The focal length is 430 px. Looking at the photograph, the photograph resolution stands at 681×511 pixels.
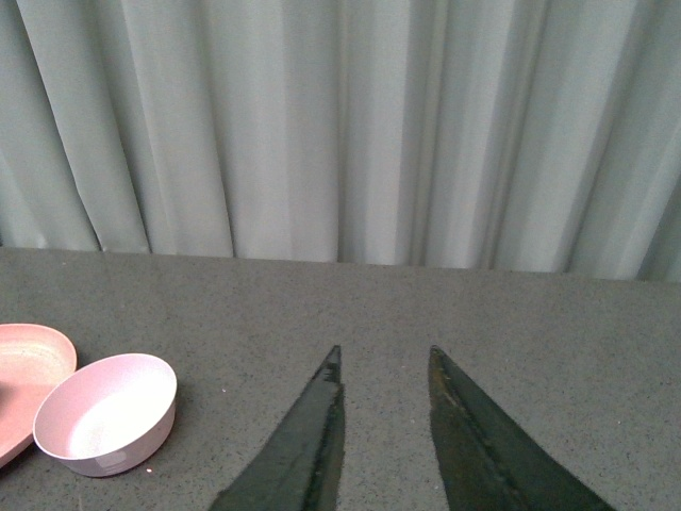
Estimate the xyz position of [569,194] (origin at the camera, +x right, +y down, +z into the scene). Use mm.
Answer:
(337, -98, 620)

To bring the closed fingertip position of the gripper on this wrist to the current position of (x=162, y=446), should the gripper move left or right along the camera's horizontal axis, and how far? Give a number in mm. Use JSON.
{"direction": "left", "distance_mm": 179}

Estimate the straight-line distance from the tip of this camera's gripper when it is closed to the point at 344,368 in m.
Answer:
0.402

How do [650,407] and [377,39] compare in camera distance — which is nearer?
[650,407]

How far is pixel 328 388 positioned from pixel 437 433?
0.027 metres

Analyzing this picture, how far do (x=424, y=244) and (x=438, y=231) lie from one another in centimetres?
3.6

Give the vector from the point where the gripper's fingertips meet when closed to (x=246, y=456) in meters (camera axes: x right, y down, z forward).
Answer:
(-0.096, 0.160, 0.292)

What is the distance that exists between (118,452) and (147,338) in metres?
0.205

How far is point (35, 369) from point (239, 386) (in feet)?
0.784

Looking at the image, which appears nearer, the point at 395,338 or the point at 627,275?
the point at 395,338

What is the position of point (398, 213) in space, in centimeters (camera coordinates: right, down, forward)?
(8.8, -7.3, 65.2)

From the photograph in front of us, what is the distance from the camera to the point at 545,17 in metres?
0.536

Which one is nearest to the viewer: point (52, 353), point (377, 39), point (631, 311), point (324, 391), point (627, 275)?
point (324, 391)

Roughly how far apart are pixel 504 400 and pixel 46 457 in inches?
17.98

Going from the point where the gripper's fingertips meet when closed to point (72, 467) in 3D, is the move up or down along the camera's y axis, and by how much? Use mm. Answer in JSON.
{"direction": "down", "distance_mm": 152}

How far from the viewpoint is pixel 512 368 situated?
48.9 centimetres

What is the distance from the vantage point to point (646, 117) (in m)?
0.570

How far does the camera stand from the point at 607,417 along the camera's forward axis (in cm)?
43.1

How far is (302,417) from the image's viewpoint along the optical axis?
0.245ft

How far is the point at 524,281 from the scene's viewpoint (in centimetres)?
64.8

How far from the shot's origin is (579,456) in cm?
39.5

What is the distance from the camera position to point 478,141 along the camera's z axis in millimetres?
595

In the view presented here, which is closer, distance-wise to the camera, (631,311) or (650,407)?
(650,407)

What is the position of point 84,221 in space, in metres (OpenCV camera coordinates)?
(-0.421, -0.064, 0.689)

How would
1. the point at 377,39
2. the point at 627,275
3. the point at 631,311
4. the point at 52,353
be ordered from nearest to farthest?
1. the point at 52,353
2. the point at 377,39
3. the point at 631,311
4. the point at 627,275

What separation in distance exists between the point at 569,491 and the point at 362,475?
0.354 metres

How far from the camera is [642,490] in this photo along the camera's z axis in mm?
367
